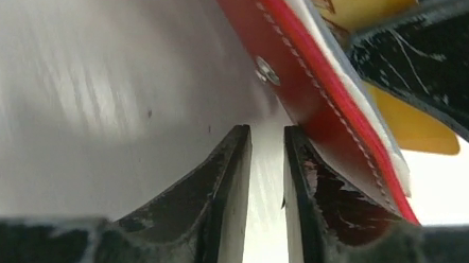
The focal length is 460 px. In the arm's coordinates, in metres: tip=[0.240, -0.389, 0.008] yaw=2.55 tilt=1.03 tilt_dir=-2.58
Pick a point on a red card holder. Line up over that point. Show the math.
Red card holder: at (297, 74)
Spot straight below the gripper: (263, 136)
Error right in the picture ~ -0.015 m (measured in the arm's xy plane; from this camera angle, the point appears right of the landing spot)
Error up in the picture ~ 0.019 m
Picture right, in the arm's axes = (cos(yaw), sin(yaw)) = (cos(2.55), sin(2.55)) = (-0.830, 0.558)
Picture up, in the arm's axes = (-sin(yaw), cos(yaw)) = (-0.558, -0.830)
Move = error right * picture right + error up * picture up = -0.015 * (-0.830, 0.558) + 0.019 * (-0.558, -0.830) = (0.002, -0.024) m
Target = tip + move = (0.240, -0.389) + (0.002, -0.024) = (0.242, -0.413) m
Distance to move = sqrt(0.002**2 + (-0.024)**2) = 0.024 m
Lined up before the move (within 0.02 m)? 0.024 >= 0.02, so no
